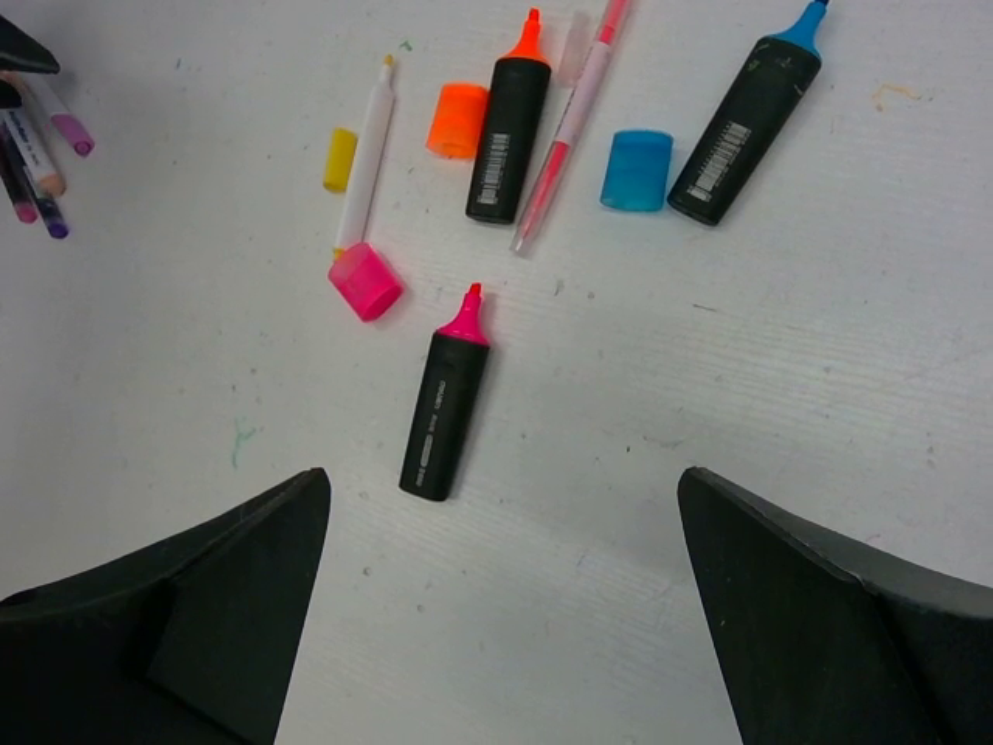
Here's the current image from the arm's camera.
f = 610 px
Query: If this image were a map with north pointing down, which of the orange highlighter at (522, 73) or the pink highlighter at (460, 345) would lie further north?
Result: The pink highlighter.
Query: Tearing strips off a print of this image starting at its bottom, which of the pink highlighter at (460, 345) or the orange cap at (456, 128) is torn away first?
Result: The pink highlighter.
